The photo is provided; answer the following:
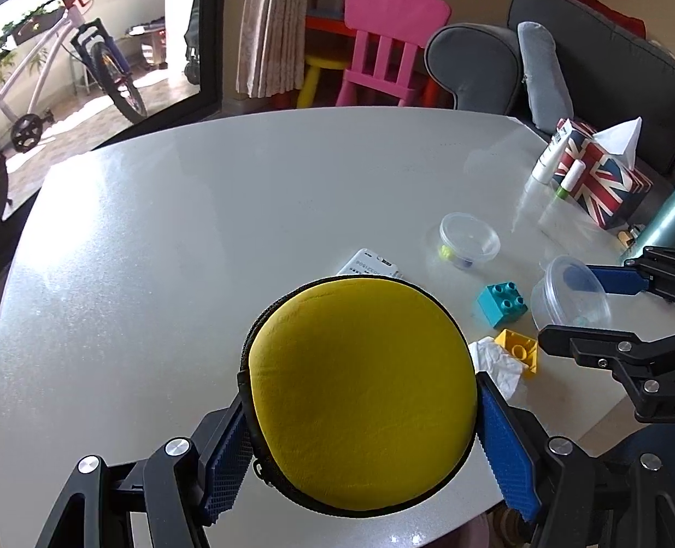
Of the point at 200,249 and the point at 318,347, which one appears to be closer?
the point at 318,347

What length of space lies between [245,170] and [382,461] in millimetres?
348

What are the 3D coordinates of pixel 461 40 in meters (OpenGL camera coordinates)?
(0.260, 0.533, -0.585)

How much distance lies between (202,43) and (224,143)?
1.155 meters

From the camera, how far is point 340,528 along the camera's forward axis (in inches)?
6.23

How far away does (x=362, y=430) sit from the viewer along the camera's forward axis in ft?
0.266

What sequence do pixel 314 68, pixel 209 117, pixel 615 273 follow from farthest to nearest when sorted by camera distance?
pixel 209 117 > pixel 314 68 > pixel 615 273

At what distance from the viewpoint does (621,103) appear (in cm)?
72.7

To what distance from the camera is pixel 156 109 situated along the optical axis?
4.007ft

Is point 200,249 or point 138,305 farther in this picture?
point 200,249

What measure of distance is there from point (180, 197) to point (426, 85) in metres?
1.056

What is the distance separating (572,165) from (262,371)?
501 millimetres

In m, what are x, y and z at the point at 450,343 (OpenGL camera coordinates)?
(0.035, -0.021, -0.099)

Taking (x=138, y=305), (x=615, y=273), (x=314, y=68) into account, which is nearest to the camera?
(x=615, y=273)

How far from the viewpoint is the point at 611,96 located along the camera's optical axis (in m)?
0.736

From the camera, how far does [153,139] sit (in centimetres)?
40.0

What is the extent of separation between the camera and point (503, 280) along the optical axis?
295 millimetres

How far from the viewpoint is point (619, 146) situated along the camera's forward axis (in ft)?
1.136

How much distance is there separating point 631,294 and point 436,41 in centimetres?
72.4

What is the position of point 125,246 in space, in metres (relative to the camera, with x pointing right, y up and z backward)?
(-0.205, 0.030, -0.277)

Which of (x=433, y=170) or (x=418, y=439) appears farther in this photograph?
(x=433, y=170)

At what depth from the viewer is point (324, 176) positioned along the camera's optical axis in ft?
1.198

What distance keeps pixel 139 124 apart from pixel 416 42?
108.3cm
